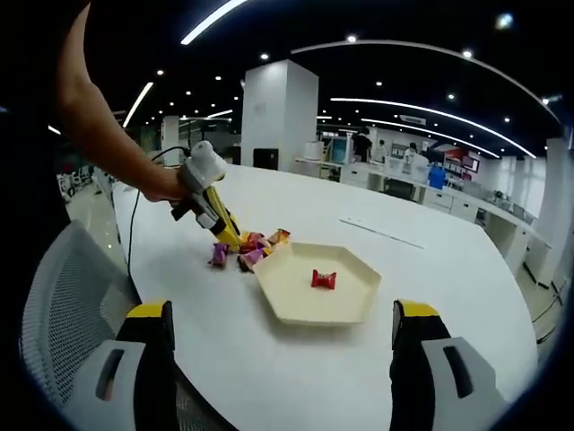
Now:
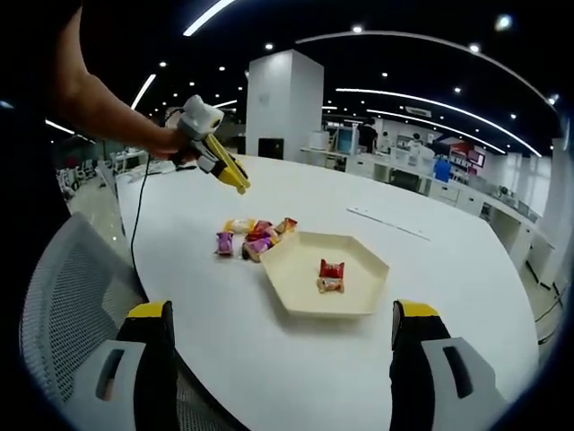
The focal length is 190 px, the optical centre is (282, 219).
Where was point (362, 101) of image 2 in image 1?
[357, 111]
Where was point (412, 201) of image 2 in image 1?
[406, 210]
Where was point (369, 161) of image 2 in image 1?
[363, 170]
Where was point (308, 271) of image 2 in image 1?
[300, 281]
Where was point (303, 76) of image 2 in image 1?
[298, 86]
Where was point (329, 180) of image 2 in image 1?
[323, 191]
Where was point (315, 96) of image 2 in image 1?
[309, 106]
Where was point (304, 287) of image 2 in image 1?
[296, 297]
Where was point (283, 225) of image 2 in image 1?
[277, 236]
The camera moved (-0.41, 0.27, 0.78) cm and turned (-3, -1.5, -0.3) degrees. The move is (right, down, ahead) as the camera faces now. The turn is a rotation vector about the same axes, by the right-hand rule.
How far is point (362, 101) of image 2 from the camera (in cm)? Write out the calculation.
Same point in image 1: (357, 111)
Lens distortion: too large to triangulate
Depth by eye: about 490.2 cm
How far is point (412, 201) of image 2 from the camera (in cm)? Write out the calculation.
Same point in image 1: (406, 210)
Lens distortion: too large to triangulate
Depth by eye: about 74.9 cm
